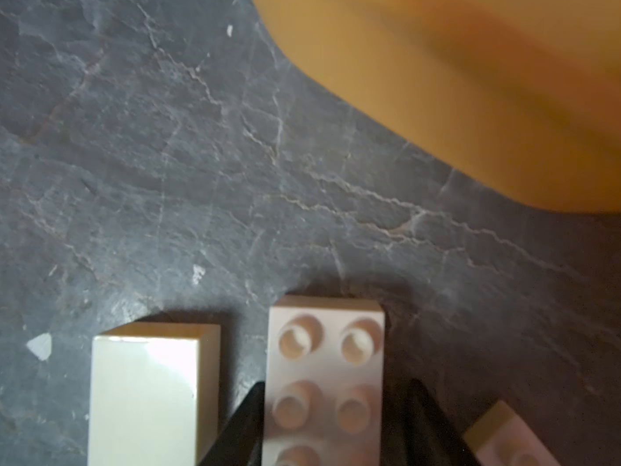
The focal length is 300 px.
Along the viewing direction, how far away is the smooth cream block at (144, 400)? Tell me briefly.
I'd say 8.9 centimetres.
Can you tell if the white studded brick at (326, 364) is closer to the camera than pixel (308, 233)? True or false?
True.
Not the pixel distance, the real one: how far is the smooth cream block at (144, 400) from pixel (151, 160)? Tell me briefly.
It comes to 7.2 centimetres.
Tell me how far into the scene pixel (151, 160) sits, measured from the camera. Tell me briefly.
I'd estimate 10.8 centimetres.
